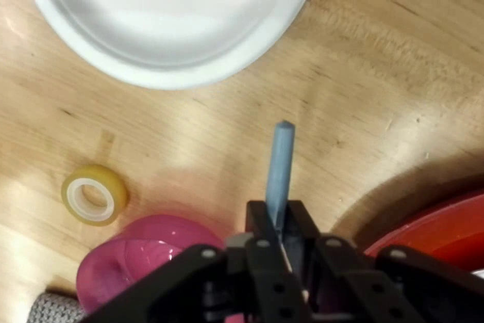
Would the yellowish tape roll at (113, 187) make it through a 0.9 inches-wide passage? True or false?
False
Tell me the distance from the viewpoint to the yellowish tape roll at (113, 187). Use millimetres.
265 millimetres
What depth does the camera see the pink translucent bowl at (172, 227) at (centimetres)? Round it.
26 centimetres
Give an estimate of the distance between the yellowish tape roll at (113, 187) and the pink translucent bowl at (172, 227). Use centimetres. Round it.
5 centimetres
